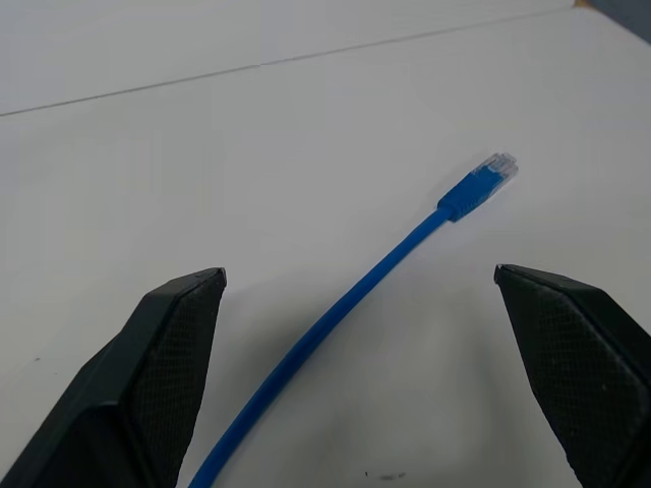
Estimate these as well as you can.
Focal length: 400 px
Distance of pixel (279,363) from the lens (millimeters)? About 125 millimeters.
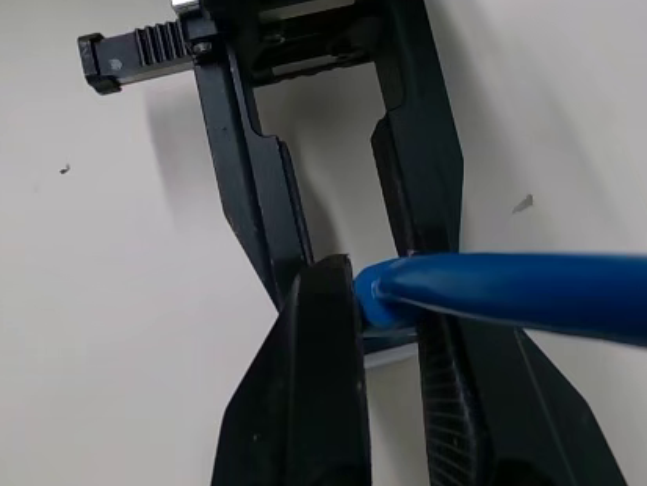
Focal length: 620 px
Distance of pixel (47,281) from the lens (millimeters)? About 163 millimeters.
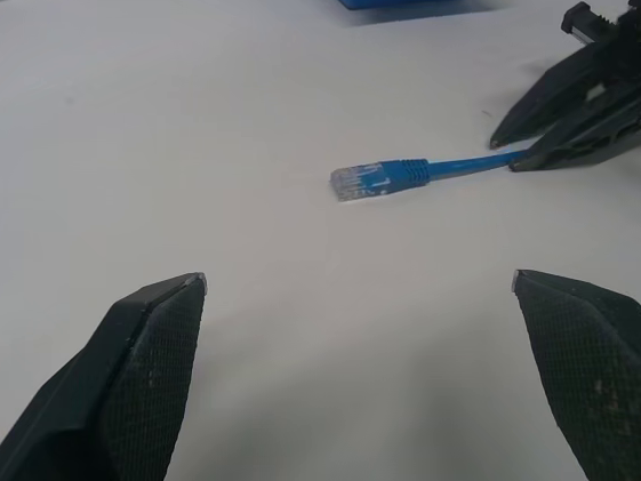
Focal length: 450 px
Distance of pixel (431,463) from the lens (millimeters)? About 116 millimeters.
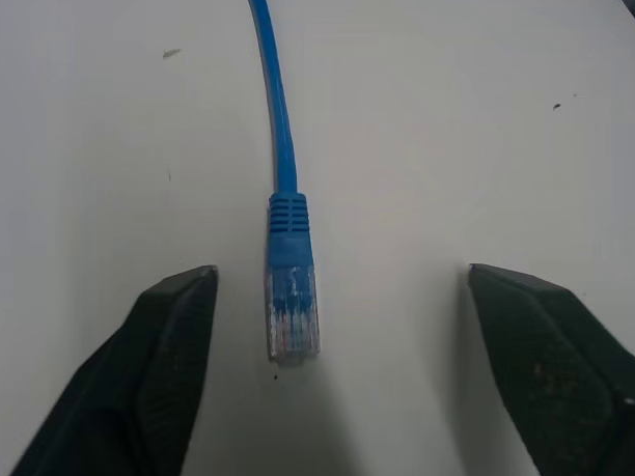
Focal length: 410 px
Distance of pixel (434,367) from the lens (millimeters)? About 95 millimeters.
